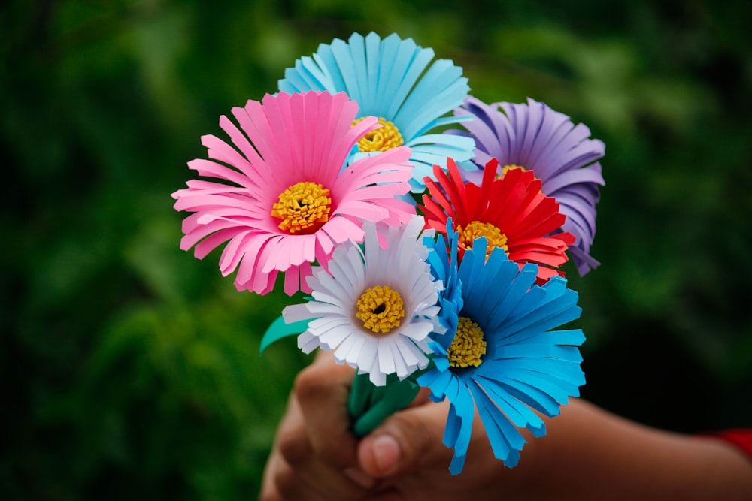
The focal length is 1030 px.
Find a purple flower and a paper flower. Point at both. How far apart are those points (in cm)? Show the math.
Purple flower: at (545, 160), depth ≈ 44.5 cm
Paper flower: at (289, 188), depth ≈ 40.5 cm
Gap in the image plane ≈ 10.9 cm
Depth gap = 44.5 - 40.5 = 4.0 cm
Straight-line distance = sqrt(gap in the image plane^2 + depth gap^2) = sqrt(10.9^2 + 4.0^2) = 11.6 cm
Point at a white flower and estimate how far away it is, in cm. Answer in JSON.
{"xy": [374, 303], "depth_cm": 38.8}
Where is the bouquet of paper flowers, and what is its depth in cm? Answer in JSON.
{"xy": [407, 234], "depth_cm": 37.9}
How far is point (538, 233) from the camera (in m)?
0.40
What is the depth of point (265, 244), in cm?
38.0
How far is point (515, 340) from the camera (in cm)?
39.2
